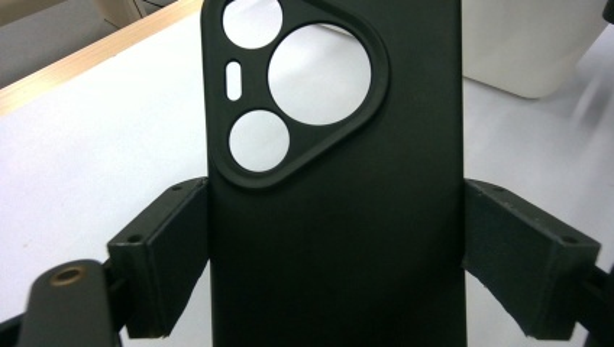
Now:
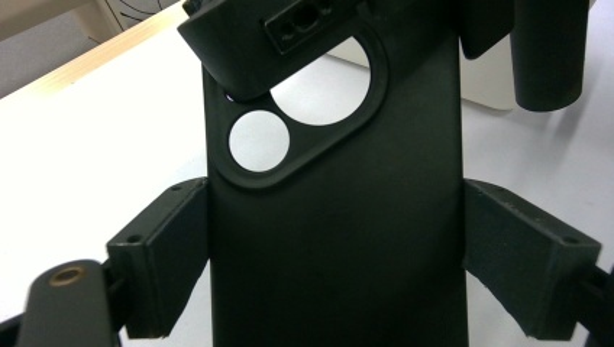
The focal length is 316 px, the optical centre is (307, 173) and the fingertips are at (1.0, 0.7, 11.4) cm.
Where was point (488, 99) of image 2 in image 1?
[516, 87]
